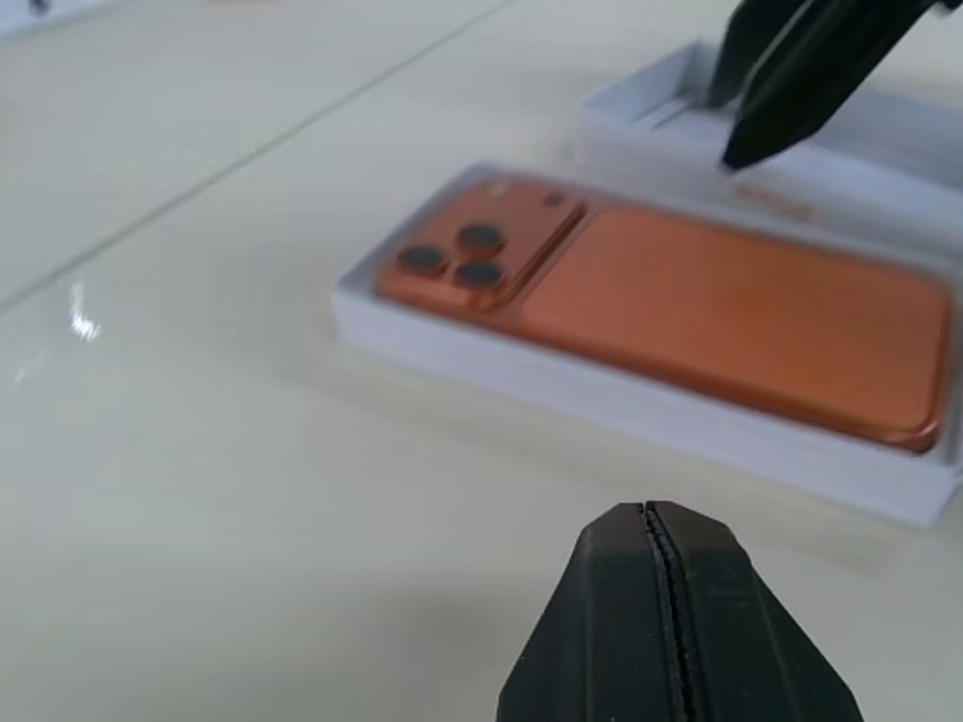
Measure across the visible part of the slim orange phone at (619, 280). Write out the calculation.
Actual span: about 15.6 cm
Opposite edges: (421, 227), (948, 370)
Span in the image = sqrt((948 - 421)^2 + (370 - 227)^2) = 546 px
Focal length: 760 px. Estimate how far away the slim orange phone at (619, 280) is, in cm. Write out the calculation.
Depth = focal length * actual span / span in the image = 760 * 15.6 / 546 = 21.7 cm
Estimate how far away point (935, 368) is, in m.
0.197
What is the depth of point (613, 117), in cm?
30.4
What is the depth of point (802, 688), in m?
0.064
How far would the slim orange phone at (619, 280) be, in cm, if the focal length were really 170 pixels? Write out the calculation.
Depth = focal length * actual span / span in the image = 170 * 15.6 / 546 = 4.9 cm
